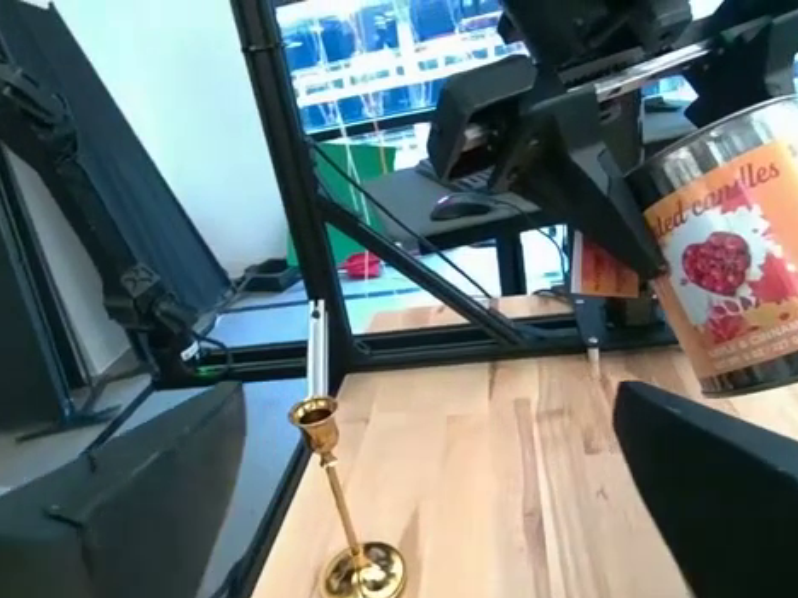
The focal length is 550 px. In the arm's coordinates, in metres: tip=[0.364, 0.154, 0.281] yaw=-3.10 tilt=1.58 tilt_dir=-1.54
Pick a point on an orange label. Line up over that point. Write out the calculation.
Orange label: at (778, 281)
Where the gripper would land: below the picture
Gap right in the picture: about 0.116 m
Gap up in the picture: about 0.076 m
Picture right, in the arm's axes = (cos(yaw), sin(yaw)) = (cos(-3.10), sin(-3.10)) = (-0.999, -0.042)
Picture up, in the arm's axes = (-sin(yaw), cos(yaw)) = (0.042, -0.999)
Move = gap right * picture right + gap up * picture up = 0.116 * (-0.999, -0.042) + 0.076 * (0.042, -0.999) = (-0.113, -0.081) m
New position = tip + move = (0.364, 0.154) + (-0.113, -0.081) = (0.251, 0.073) m
Length of the move = sqrt((-0.113)^2 + (-0.081)^2) = 0.139 m
Lined up before moving (within 0.02 m)? 0.139 >= 0.02, so no
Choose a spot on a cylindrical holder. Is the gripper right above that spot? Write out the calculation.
Cylindrical holder: at (362, 578)
Where the gripper would land: below the picture
Gap right in the picture: about -0.090 m
Gap up in the picture: about 0.222 m
Picture right, in the arm's axes = (cos(yaw), sin(yaw)) = (cos(-3.10), sin(-3.10)) = (-0.999, -0.042)
Picture up, in the arm's axes = (-sin(yaw), cos(yaw)) = (0.042, -0.999)
Move = gap right * picture right + gap up * picture up = -0.090 * (-0.999, -0.042) + 0.222 * (0.042, -0.999) = (0.099, -0.218) m
New position = tip + move = (0.364, 0.154) + (0.099, -0.218) = (0.463, -0.064) m
Length of the move = sqrt(0.099^2 + (-0.218)^2) = 0.239 m
Lined up (within 0.02 m)? 0.239 >= 0.02, so no
